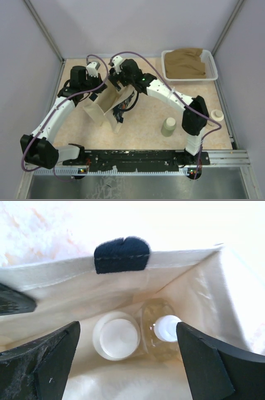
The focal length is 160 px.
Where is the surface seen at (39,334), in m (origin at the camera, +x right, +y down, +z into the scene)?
(-0.183, 0.063, 0.315)

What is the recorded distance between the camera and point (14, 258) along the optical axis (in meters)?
0.34

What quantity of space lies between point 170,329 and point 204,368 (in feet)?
0.27

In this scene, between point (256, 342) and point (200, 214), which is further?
point (200, 214)

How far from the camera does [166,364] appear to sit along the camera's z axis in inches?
8.03

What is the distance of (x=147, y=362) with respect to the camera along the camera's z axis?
0.21 meters

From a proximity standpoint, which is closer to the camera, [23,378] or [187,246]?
[23,378]

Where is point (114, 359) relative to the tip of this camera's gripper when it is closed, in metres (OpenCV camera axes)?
(-0.018, 0.049, 0.046)

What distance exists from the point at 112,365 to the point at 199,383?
0.13 m

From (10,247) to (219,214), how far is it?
522 millimetres

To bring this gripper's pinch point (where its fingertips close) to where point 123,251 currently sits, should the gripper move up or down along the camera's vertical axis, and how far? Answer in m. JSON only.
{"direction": "up", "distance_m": 0.054}

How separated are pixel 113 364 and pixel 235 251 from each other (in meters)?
0.44

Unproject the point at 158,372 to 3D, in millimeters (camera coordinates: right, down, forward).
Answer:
(30, 81, 185)

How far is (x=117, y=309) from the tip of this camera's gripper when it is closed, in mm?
176

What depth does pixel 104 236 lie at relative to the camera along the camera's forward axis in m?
0.38

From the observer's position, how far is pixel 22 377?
70mm

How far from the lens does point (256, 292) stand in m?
0.42

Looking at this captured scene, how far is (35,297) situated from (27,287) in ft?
0.06

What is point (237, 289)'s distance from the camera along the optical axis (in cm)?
41.5

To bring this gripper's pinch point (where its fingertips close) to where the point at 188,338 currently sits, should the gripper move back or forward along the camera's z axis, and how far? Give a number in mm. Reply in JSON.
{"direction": "back", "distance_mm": 30}

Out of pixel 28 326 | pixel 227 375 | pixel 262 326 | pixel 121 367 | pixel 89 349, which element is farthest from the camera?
pixel 262 326

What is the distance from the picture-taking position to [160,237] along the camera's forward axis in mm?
406

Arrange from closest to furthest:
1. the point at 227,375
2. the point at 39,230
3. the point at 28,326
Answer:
the point at 227,375 < the point at 28,326 < the point at 39,230

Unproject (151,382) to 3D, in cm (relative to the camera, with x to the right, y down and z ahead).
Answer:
(2.0, 8.4, 16.9)

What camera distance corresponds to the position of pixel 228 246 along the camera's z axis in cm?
43.6

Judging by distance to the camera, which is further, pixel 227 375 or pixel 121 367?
pixel 121 367

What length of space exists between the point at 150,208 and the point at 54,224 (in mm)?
238
